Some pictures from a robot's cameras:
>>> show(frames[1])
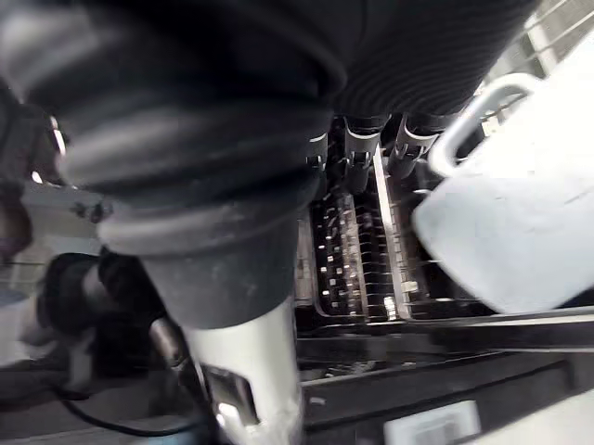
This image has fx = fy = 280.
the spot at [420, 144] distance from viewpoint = 13.6 cm.
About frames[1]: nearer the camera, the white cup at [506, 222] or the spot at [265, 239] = The spot at [265, 239].
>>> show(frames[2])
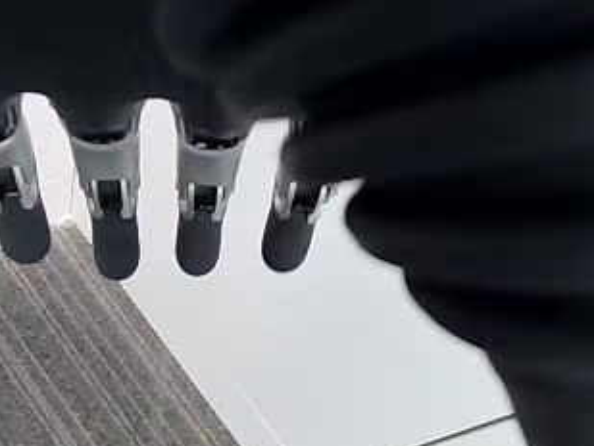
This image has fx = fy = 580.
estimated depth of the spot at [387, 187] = 7.6 cm.
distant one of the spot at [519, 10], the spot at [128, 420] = The spot at [128, 420].
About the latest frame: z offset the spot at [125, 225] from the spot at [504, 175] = 9.4 cm.
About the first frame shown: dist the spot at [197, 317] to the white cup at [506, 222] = 14.6 cm.
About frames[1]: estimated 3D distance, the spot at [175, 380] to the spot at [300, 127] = 10.5 cm.
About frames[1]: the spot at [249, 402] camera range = 7.8 cm.
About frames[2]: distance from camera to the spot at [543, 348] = 7.6 cm.
